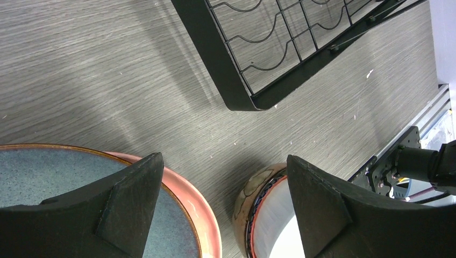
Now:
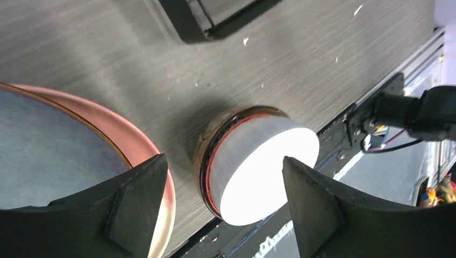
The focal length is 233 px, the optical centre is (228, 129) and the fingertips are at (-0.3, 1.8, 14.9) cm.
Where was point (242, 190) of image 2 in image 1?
[288, 247]
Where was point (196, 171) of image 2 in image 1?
[240, 227]
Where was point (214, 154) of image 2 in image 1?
[259, 210]
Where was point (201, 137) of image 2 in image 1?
[243, 193]
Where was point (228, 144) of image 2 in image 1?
[273, 201]
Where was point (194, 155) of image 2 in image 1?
[237, 211]
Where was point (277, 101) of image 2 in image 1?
[304, 156]
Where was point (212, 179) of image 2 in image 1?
[257, 235]
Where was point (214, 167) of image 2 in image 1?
[260, 223]
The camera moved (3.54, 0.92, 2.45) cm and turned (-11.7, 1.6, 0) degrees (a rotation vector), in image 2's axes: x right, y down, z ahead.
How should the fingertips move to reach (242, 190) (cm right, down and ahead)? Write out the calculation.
Same point in image 1: (288, 247)
Lens distortion: small
With the camera's turn undone = (288, 247) rotated by (11.7, -1.6, 0) degrees = (277, 192)
Disparity in x = 277 - 242 = 35 px
Pixels from centre = 277 - 228 = 49 px
Depth = (focal length * move right - pixels from centre * move ahead) / disparity = (233 * 3.54 - 49 * 2.45) / 35 = (824.82 - 120.05) / 35 = 704.77 / 35 = 20.1 cm
Right of the camera = (x - centre x) * depth / focal length = (242 - 228) * 20.1 / 233 = 1.2 cm
Down from the camera = (y - centre y) * depth / focal length = (190 - 129) * 20.1 / 233 = 5.3 cm
Offset = (right, down, depth) - fingertips = (1.2, 5.3, 20.1) - (-0.3, 1.8, 14.9) = (1.5, 3.5, 5.2) cm
Would the fingertips close on that exact spot? no
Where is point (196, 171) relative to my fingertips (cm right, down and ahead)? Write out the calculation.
Same point in image 1: (240, 227)
Lens distortion: small
With the camera's turn undone = (240, 227) rotated by (11.7, -1.6, 0) degrees = (233, 175)
Disparity in x = 233 - 196 = 37 px
Pixels from centre = 233 - 228 = 5 px
Depth = (focal length * move right - pixels from centre * move ahead) / disparity = (233 * 3.54 - 5 * 2.45) / 37 = (824.82 - 12.25) / 37 = 812.57 / 37 = 22.0 cm
Right of the camera = (x - centre x) * depth / focal length = (196 - 228) * 22.0 / 233 = -3.0 cm
Down from the camera = (y - centre y) * depth / focal length = (171 - 129) * 22.0 / 233 = 4.0 cm
Offset = (right, down, depth) - fingertips = (-3.0, 4.0, 22.0) - (-0.3, 1.8, 14.9) = (-2.7, 2.2, 7.1) cm
Would the fingertips close on that exact spot? no
